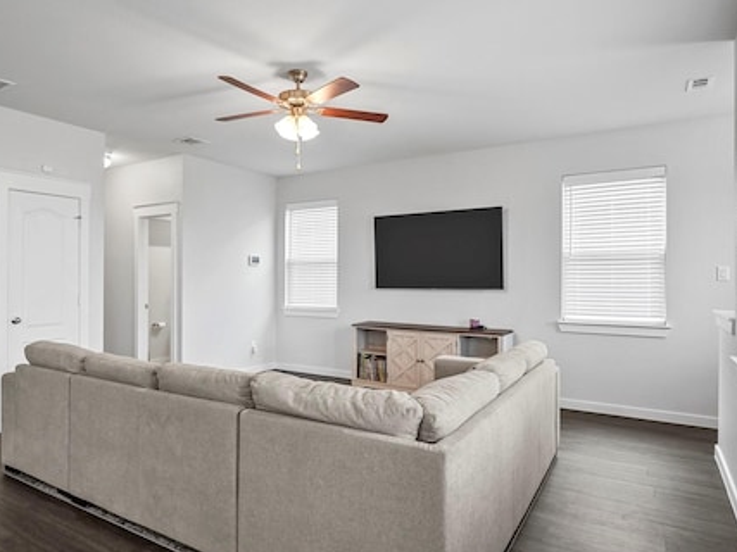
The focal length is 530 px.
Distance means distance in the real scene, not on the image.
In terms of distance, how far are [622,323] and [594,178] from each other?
1379 millimetres

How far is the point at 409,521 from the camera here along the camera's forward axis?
1794 mm

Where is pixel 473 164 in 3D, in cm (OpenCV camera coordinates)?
(112, -120, 583)

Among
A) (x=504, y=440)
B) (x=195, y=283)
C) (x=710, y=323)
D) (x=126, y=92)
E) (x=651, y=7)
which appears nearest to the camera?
(x=504, y=440)

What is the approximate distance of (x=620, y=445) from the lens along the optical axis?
164 inches

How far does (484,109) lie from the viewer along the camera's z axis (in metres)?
4.44

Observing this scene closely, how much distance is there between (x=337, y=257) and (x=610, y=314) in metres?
3.15

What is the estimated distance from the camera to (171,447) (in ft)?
7.80

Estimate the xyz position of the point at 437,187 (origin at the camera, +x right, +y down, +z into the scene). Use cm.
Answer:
(76, -100, 605)

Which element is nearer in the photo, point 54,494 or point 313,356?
point 54,494

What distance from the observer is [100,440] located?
8.82 feet

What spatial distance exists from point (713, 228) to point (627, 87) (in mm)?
1629

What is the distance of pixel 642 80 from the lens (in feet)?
12.6

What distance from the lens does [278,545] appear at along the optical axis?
207cm

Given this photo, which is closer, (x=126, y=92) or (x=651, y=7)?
(x=651, y=7)

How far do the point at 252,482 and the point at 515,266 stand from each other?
4108mm

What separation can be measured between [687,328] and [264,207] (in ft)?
15.9

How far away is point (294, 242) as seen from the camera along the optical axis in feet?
23.3

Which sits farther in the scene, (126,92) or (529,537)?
(126,92)

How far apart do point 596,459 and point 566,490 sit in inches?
27.5

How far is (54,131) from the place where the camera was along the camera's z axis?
453 cm

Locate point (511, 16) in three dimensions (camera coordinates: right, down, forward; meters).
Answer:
(0.75, -1.38, 2.87)

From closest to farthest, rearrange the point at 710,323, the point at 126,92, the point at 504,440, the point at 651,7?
the point at 504,440 < the point at 651,7 < the point at 126,92 < the point at 710,323
